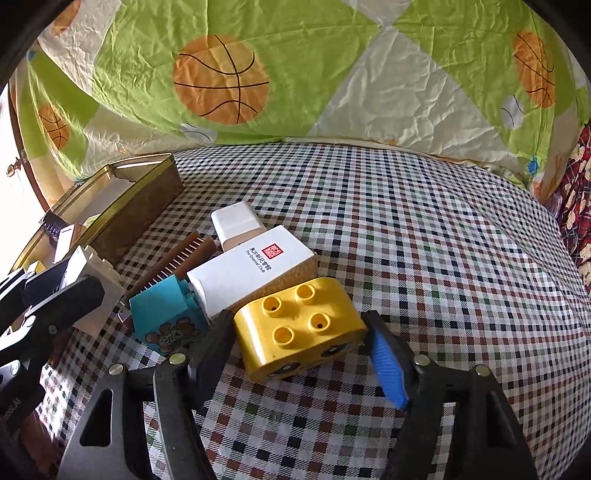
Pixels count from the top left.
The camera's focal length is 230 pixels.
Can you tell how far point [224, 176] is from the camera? 28.0 centimetres.
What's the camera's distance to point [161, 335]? 10.9 centimetres.
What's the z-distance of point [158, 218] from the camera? 22.5 centimetres.
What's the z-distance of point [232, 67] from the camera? 23.0 centimetres.
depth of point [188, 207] 23.5 centimetres.
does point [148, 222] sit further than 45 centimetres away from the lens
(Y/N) N.
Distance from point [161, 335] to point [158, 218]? 16.7 centimetres.
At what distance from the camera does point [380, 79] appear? 22.9 centimetres.
